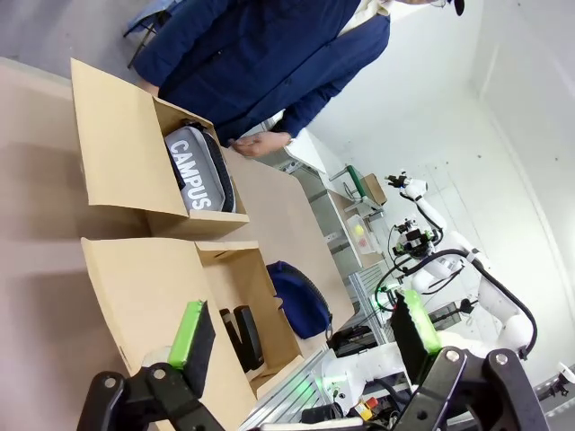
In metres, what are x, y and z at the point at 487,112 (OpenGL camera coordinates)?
(2.295, 1.236, -3.111)

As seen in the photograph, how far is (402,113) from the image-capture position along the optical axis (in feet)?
11.204

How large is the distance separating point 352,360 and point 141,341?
0.891 meters

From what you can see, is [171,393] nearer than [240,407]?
Yes

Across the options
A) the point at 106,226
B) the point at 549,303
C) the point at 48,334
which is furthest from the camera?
the point at 549,303

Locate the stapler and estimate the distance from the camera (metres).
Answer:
(244,334), 0.533 metres

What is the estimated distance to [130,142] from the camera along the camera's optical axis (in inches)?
15.89

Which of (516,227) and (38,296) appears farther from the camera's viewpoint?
(516,227)

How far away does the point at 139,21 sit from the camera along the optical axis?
168.1 cm

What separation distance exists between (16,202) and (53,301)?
0.131 meters

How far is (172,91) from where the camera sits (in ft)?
2.416

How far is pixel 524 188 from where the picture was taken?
2839 mm

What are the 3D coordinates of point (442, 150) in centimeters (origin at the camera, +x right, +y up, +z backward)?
(171.4, 77.3, -327.4)

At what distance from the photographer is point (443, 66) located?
2838mm

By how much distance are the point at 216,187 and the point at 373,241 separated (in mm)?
1861

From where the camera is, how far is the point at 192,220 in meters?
0.481

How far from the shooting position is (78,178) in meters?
0.407

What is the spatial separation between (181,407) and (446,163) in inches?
144.90

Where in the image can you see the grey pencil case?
[199,171]
